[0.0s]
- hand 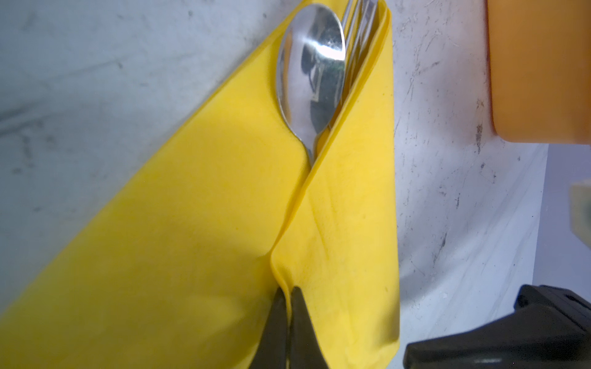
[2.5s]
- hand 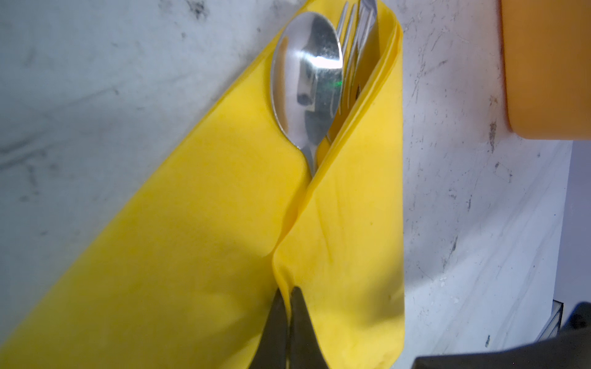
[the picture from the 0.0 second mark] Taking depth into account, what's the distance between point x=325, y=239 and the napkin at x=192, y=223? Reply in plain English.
The direct distance between point x=325, y=239 and the napkin at x=192, y=223 works out to 6.1 centimeters.

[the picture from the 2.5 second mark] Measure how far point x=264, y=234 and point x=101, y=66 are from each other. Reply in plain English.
Point x=264, y=234 and point x=101, y=66 are 7.4 centimeters apart.

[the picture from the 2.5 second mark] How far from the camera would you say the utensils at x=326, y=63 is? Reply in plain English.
The distance between the lens and the utensils at x=326, y=63 is 8.2 centimeters.

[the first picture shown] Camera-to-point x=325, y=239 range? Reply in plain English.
The scene depth at point x=325, y=239 is 10.2 centimeters.

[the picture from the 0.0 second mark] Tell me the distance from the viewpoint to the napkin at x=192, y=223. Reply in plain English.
The distance from the camera to the napkin at x=192, y=223 is 7.3 centimeters.

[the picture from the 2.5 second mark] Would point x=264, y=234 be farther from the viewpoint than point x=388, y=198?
No.

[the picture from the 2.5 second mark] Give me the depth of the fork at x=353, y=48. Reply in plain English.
Relative to the camera, the fork at x=353, y=48 sits at a depth of 9.7 centimeters.

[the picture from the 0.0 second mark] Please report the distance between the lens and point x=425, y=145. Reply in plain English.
From where the picture was taken, point x=425, y=145 is about 15.4 centimeters away.

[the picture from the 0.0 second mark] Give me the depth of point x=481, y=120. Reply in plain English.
Point x=481, y=120 appears at a camera distance of 20.7 centimeters.

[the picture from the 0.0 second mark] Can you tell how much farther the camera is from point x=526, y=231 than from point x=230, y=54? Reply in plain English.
From the viewpoint, point x=526, y=231 is farther than point x=230, y=54 by approximately 27.5 centimeters.

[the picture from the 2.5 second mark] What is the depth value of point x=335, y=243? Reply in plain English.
Point x=335, y=243 is at a depth of 9.9 centimeters.

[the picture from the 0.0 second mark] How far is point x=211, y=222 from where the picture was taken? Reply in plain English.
Looking through the camera, point x=211, y=222 is about 7.5 centimeters away.

